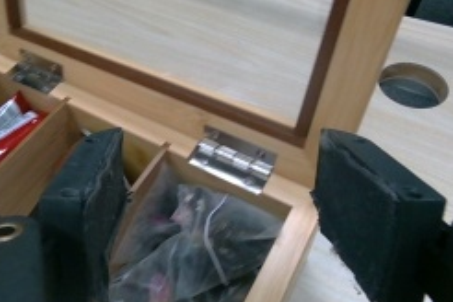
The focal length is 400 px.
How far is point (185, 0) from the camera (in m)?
0.408
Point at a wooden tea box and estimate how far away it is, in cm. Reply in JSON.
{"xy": [225, 74], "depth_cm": 33.6}
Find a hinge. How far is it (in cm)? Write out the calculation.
Location: (225, 155)
Edges: (199, 144), (270, 176)
Apparent span = √((270 - 199)² + (176 - 144)²) = 78 px
Real span ≈ 3.8 cm
Depth = focal length × real span / apparent span = 400 × 3.8 / 78 = 19.5 cm
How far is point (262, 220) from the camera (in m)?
0.176
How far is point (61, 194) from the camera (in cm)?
6.1
